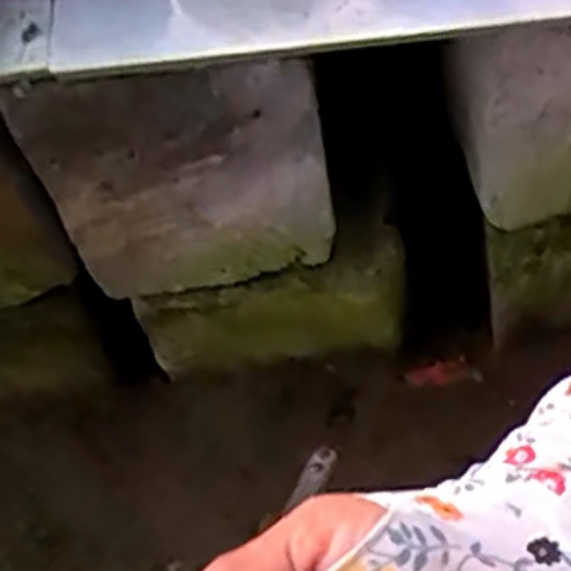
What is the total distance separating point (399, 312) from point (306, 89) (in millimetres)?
288

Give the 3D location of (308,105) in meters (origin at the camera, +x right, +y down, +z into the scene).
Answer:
(0.016, -0.119, 0.627)

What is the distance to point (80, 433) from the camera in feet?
2.847

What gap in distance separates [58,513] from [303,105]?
46.7cm

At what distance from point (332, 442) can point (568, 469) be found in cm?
60.0

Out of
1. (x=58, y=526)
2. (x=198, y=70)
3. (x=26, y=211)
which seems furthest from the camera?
(x=58, y=526)

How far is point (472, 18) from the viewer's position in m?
0.582

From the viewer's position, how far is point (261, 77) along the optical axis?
1.959 ft

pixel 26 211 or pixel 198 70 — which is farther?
pixel 26 211

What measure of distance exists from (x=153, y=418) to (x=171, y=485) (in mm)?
70

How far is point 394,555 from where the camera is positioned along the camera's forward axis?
0.276 meters

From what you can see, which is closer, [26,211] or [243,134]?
[243,134]

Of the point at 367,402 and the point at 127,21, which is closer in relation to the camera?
the point at 127,21

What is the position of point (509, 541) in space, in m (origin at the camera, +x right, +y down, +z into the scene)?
(0.070, 0.080, 0.281)

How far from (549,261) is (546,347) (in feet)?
0.360

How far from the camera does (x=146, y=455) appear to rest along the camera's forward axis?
84.6 centimetres

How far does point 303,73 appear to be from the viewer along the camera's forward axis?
0.607 meters

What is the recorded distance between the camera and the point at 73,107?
24.22 inches

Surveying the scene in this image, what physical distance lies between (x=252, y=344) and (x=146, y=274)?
12.6 centimetres

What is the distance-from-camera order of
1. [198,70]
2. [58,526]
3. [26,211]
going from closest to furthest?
[198,70] → [26,211] → [58,526]

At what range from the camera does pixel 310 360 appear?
2.830 feet

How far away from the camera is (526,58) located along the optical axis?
642mm

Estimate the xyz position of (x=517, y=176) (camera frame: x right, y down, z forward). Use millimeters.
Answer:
(184, -86, 723)
